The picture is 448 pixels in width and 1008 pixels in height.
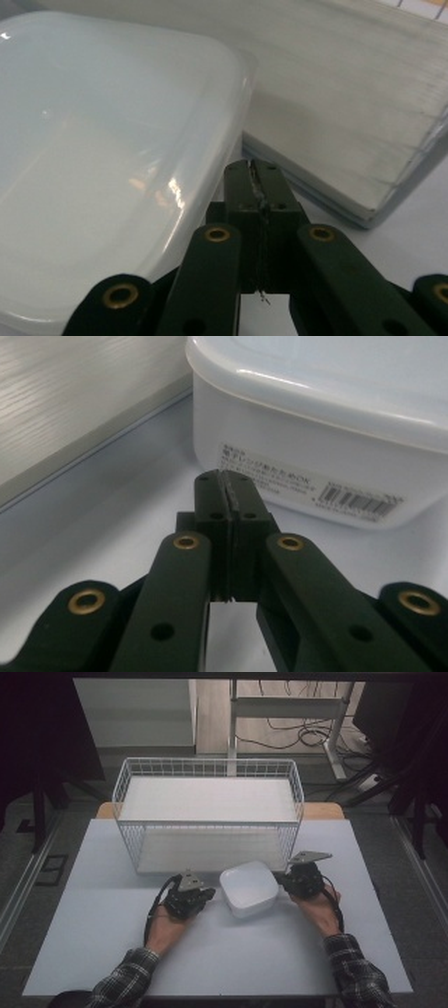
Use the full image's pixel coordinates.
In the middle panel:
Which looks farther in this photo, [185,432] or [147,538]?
[185,432]

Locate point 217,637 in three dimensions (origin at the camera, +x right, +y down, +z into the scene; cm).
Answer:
(-0.2, 4.8, 10.9)

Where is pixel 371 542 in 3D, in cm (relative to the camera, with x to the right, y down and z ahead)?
(6.4, 1.7, 13.8)

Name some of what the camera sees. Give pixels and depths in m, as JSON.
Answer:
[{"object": "white container", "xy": [351, 420], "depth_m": 0.090}]

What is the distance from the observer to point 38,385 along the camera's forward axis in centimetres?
15.0

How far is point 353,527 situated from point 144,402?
11.8 centimetres

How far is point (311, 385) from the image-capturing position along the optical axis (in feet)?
0.297

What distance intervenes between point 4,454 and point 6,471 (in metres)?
0.010

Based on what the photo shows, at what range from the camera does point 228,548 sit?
3.24 inches

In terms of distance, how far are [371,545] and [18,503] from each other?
0.157m

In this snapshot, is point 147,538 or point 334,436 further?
point 147,538

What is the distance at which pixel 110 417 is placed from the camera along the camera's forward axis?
142mm

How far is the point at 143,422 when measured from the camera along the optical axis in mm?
162

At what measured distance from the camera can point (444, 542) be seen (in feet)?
0.465

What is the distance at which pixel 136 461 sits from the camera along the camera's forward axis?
150mm

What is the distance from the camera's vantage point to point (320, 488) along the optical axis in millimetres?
120

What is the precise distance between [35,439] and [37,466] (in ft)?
0.052
